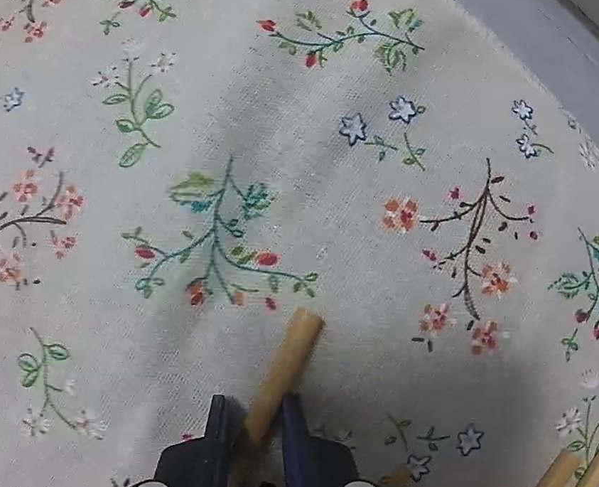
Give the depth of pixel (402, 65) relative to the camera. 13.4 centimetres.
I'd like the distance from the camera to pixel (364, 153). 13.1 centimetres.
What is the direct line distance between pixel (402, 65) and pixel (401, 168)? 3.6 centimetres.
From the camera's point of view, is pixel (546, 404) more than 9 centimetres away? Yes.
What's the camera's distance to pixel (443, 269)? 12.6 centimetres.
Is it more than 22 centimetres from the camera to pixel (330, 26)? No.
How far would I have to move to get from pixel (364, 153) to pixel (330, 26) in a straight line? 4.7 centimetres.
